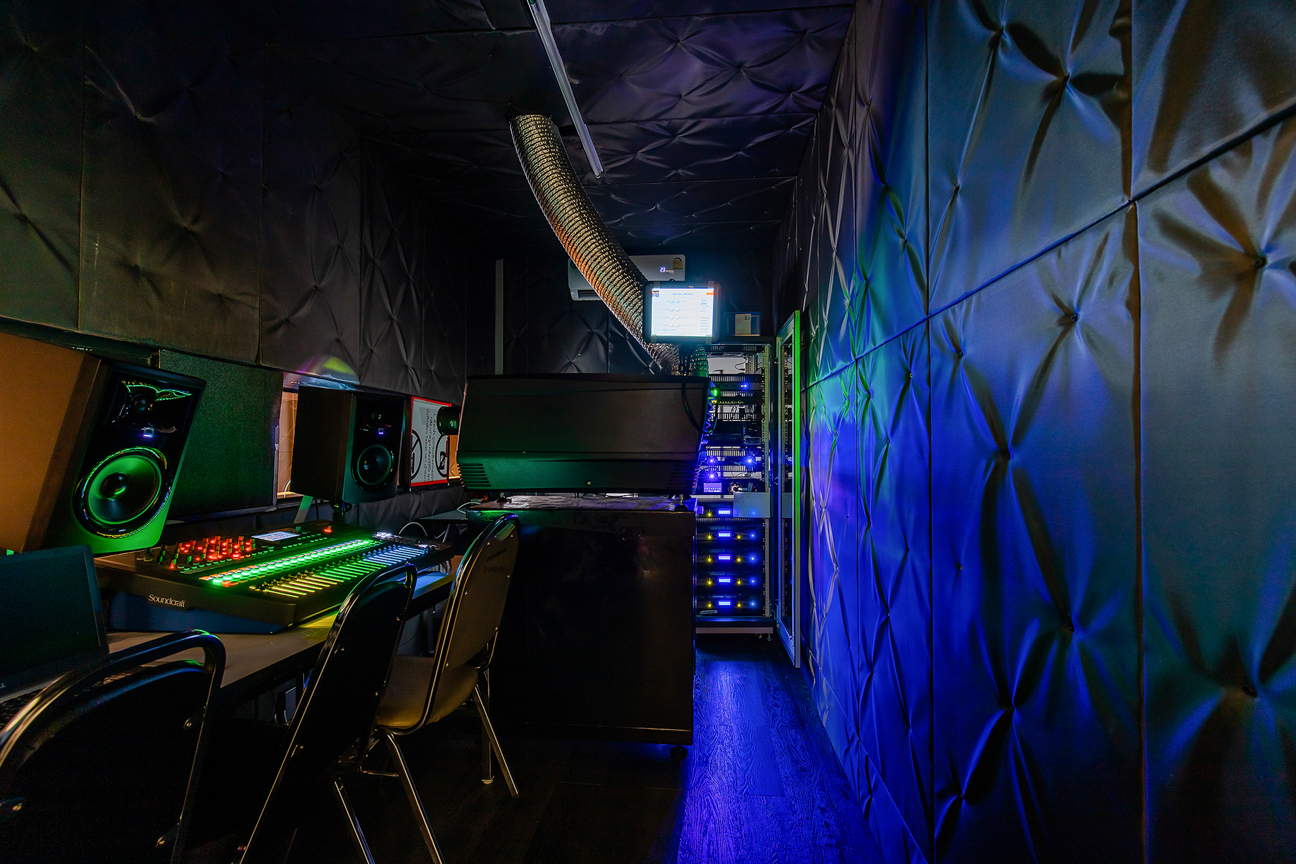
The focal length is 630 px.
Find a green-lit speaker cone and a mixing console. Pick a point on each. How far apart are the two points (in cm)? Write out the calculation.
Green-lit speaker cone: at (122, 488), depth: about 144.5 cm
Mixing console: at (263, 569), depth: about 152.4 cm
Difference across the image: about 34.0 cm
Depth difference = 152.4 - 144.5 = 7.9 cm
Total distance = sqrt(difference across the image^2 + depth difference^2) = sqrt(34.0^2 + 7.9^2) = 34.9 cm
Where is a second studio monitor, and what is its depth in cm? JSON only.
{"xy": [347, 444], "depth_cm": 209.6}
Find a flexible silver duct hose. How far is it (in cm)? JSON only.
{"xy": [583, 231], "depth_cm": 285.0}
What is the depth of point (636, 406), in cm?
203.7
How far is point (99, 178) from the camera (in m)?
1.67
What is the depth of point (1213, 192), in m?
0.81
